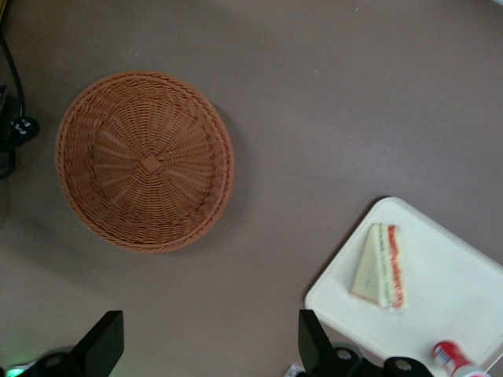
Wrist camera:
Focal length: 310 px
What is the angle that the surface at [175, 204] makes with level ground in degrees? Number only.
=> 1
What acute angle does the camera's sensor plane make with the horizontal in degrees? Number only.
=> 10
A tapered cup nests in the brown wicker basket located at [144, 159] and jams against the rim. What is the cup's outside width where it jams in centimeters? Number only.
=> 27.2
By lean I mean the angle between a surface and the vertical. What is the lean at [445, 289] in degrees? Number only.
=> 89
